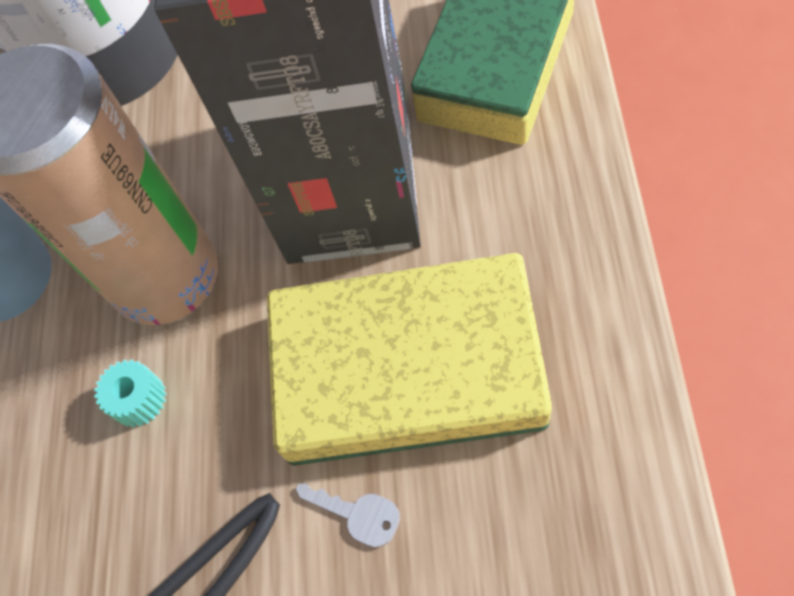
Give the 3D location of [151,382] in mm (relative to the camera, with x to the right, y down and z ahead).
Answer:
(-104, 36, 363)

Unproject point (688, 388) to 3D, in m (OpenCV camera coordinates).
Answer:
(0.368, 0.115, 1.080)

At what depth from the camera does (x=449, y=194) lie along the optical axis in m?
0.40

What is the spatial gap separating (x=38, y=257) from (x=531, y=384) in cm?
23.4

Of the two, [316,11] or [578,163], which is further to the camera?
[578,163]

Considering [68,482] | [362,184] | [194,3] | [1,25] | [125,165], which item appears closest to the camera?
[194,3]

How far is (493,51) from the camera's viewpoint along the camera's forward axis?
399mm

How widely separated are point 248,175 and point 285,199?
22 millimetres

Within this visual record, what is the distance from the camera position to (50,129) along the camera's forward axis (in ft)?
0.90

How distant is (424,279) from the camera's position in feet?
1.18

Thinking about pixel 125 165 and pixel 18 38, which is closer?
pixel 125 165

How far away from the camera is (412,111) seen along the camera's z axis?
1.397 ft

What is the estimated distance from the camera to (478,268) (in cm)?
35.8

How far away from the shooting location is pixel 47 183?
282mm

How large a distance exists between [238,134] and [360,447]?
0.13 m

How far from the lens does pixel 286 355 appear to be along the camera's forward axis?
0.35 metres

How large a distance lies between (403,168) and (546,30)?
121 millimetres
